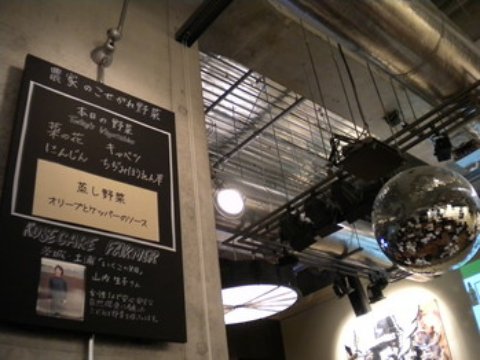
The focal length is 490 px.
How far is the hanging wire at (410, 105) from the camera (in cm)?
368.4
